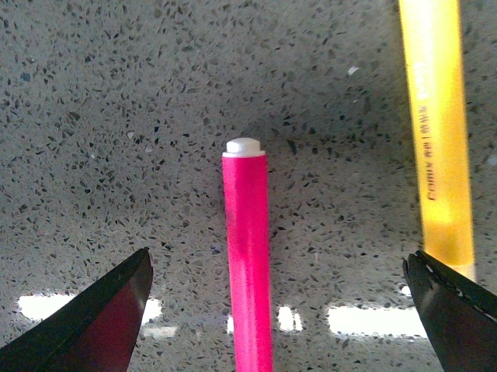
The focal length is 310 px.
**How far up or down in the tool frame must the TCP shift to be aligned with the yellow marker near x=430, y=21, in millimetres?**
68 up

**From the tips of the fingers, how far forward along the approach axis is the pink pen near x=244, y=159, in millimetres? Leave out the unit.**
23

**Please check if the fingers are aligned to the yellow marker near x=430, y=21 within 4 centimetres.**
no

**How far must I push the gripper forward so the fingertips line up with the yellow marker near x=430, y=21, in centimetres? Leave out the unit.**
2.5

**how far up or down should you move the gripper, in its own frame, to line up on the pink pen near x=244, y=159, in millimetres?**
25 up

